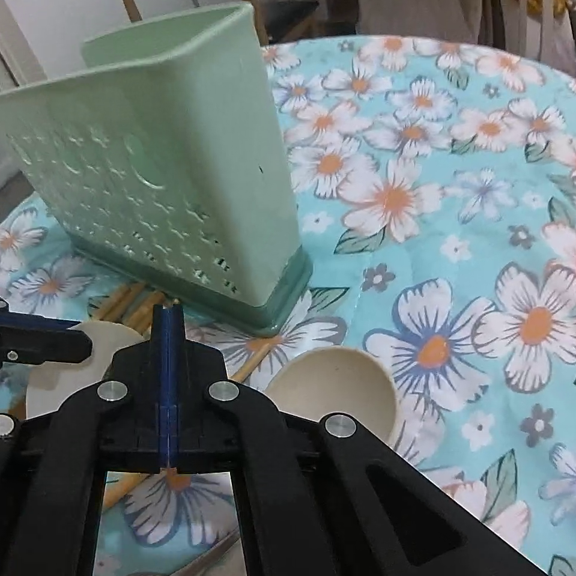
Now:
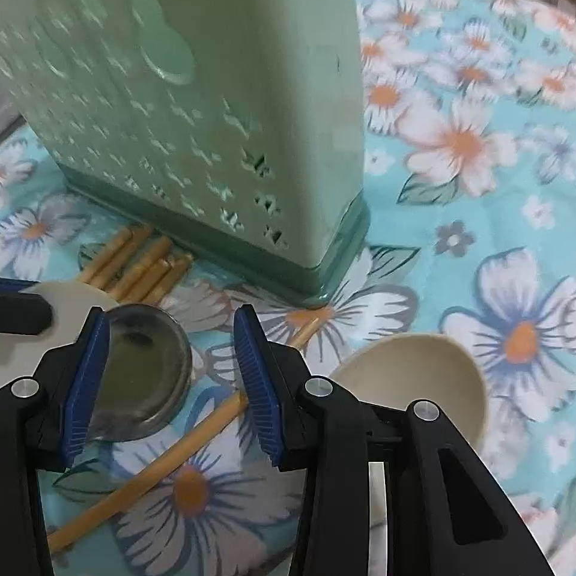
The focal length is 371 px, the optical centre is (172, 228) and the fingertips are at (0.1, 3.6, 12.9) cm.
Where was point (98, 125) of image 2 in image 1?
[102, 207]
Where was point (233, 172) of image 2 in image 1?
[198, 244]
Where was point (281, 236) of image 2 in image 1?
[236, 286]
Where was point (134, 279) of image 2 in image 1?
[135, 322]
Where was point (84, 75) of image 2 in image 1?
[93, 175]
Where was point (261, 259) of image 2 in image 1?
[225, 303]
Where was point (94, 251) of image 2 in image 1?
[100, 302]
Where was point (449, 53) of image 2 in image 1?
[393, 115]
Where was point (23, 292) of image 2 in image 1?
[69, 329]
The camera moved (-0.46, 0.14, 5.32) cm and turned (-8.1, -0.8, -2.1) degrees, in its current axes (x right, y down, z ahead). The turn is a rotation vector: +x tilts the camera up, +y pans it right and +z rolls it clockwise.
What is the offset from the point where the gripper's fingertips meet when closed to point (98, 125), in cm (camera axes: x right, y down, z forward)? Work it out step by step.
Same point in image 1: (102, 207)
Lens distortion: too large to triangulate
Estimated depth ≈ 14.7 cm
Right of the camera = (x - centre x) · depth / focal length = (98 - 172) · 14.7 / 371 = -2.9 cm
Down from the camera = (y - centre y) · depth / focal length = (125 - 228) · 14.7 / 371 = -4.1 cm
Offset = (right, down, depth) - fingertips = (-2.9, -4.1, 14.7) - (0.1, 3.6, 12.9) = (-3.0, -7.7, 1.8) cm
Would closing now pinch that exact spot? no
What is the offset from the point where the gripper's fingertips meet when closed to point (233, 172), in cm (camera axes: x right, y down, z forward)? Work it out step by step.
Same point in image 1: (198, 244)
Lens distortion: too large to triangulate
Estimated depth ≈ 10.9 cm
Right of the camera = (x - centre x) · depth / focal length = (233 - 172) · 10.9 / 371 = 1.8 cm
Down from the camera = (y - centre y) · depth / focal length = (172 - 228) · 10.9 / 371 = -1.6 cm
Offset = (right, down, depth) - fingertips = (1.8, -1.6, 10.9) - (0.1, 3.6, 12.9) = (1.7, -5.2, -2.0) cm
Would closing now pinch that exact spot? no
